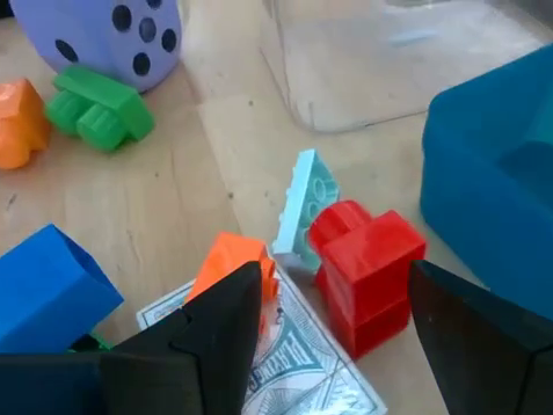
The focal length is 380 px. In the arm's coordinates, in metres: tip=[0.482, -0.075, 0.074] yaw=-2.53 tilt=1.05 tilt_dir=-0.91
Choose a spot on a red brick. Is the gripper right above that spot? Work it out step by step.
Red brick: pixel (365, 276)
Going straight down, the gripper lands at: (334, 342)
Error right in the picture ≈ 0.011 m
Error up in the picture ≈ 0.005 m
Picture right, in the arm's axes = (cos(yaw), sin(yaw)) = (cos(-2.53), sin(-2.53)) = (-0.819, -0.574)
Picture up, in the arm's axes = (-sin(yaw), cos(yaw)) = (0.574, -0.819)
Move = error right · picture right + error up · picture up = 0.011 · (-0.819, -0.574) + 0.005 · (0.574, -0.819) = (-0.006, -0.010) m
New position = tip + move = (0.482, -0.075) + (-0.006, -0.010) = (0.476, -0.085) m
Distance to move = √((-0.006)² + (-0.010)²) = 0.012 m
Lined up (within 0.02 m)? 0.012 < 0.02, so yes
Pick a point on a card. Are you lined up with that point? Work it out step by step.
Card: pixel (273, 354)
Going straight down, the gripper lands at: (334, 342)
Error right in the picture ≈ -0.024 m
Error up in the picture ≈ -0.004 m
Picture right, in the arm's axes = (cos(yaw), sin(yaw)) = (cos(-2.53), sin(-2.53)) = (-0.819, -0.574)
Picture up, in the arm's axes = (-sin(yaw), cos(yaw)) = (0.574, -0.819)
Move = error right · picture right + error up · picture up = -0.024 · (-0.819, -0.574) + (-0.004) · (0.574, -0.819) = (0.017, 0.017) m
New position = tip + move = (0.482, -0.075) + (0.017, 0.017) = (0.499, -0.058) m
Distance to move = √(0.017² + 0.017²) = 0.024 m
Lined up (within 0.02 m)? 0.024 ≥ 0.02, so no
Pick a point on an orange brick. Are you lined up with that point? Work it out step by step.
Orange brick: pixel (228, 250)
Going straight down, the gripper lands at: (334, 342)
Error right in the picture ≈ -0.038 m
Error up in the picture ≈ 0.023 m
Picture right, in the arm's axes = (cos(yaw), sin(yaw)) = (cos(-2.53), sin(-2.53)) = (-0.819, -0.574)
Picture up, in the arm's axes = (-sin(yaw), cos(yaw)) = (0.574, -0.819)
Move = error right · picture right + error up · picture up = -0.038 · (-0.819, -0.574) + 0.023 · (0.574, -0.819) = (0.044, 0.003) m
New position = tip + move = (0.482, -0.075) + (0.044, 0.003) = (0.526, -0.072) m
Distance to move = √(0.044² + 0.003²) = 0.044 m
Lined up (within 0.02 m)? 0.044 ≥ 0.02, so no
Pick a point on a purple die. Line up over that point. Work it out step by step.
Purple die: pixel (114, 35)
Going straight down, the gripper lands at: (334, 342)
Error right in the picture ≈ -0.131 m
Error up in the picture ≈ 0.185 m
Picture right, in the arm's axes = (cos(yaw), sin(yaw)) = (cos(-2.53), sin(-2.53)) = (-0.819, -0.574)
Picture up, in the arm's axes = (-sin(yaw), cos(yaw)) = (0.574, -0.819)
Move = error right · picture right + error up · picture up = -0.131 · (-0.819, -0.574) + 0.185 · (0.574, -0.819) = (0.213, -0.076) m
New position = tip + move = (0.482, -0.075) + (0.213, -0.076) = (0.695, -0.151) m
Distance to move = √(0.213² + (-0.076)²) = 0.226 m
Lined up already (within 0.02 m)? 0.226 ≥ 0.02, so no
